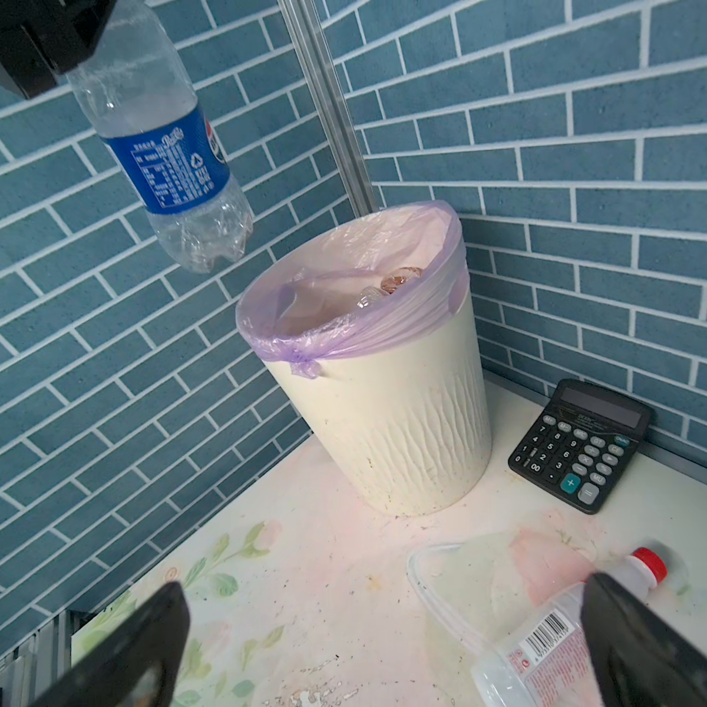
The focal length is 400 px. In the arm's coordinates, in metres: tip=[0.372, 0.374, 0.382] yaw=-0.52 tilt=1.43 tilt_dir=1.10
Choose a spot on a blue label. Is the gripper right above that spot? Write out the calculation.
Blue label: at (177, 166)
Where the gripper would land: below the picture
Error right in the picture ≈ -0.090 m
Error up in the picture ≈ 0.198 m
Picture right, in the arm's axes = (cos(yaw), sin(yaw)) = (cos(-0.52), sin(-0.52)) = (0.868, -0.497)
Picture up, in the arm's axes = (-sin(yaw), cos(yaw)) = (0.497, 0.868)
Move = error right · picture right + error up · picture up = -0.090 · (0.868, -0.497) + 0.198 · (0.497, 0.868) = (0.020, 0.217) m
New position = tip + move = (0.372, 0.374) + (0.020, 0.217) = (0.392, 0.591) m
Distance to move = √(0.020² + 0.217²) = 0.218 m
Lined up (within 0.02 m)? 0.218 ≥ 0.02, so no
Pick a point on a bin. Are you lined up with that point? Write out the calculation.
Bin: at (392, 428)
Where the gripper would land: below the picture
Error right in the picture ≈ -0.044 m
Error up in the picture ≈ 0.264 m
Picture right, in the arm's axes = (cos(yaw), sin(yaw)) = (cos(-0.52), sin(-0.52)) = (0.868, -0.497)
Picture up, in the arm's axes = (-sin(yaw), cos(yaw)) = (0.497, 0.868)
Move = error right · picture right + error up · picture up = -0.044 · (0.868, -0.497) + 0.264 · (0.497, 0.868) = (0.093, 0.251) m
New position = tip + move = (0.372, 0.374) + (0.093, 0.251) = (0.465, 0.625) m
Distance to move = √(0.093² + 0.251²) = 0.268 m
Lined up (within 0.02 m)? 0.268 ≥ 0.02, so no
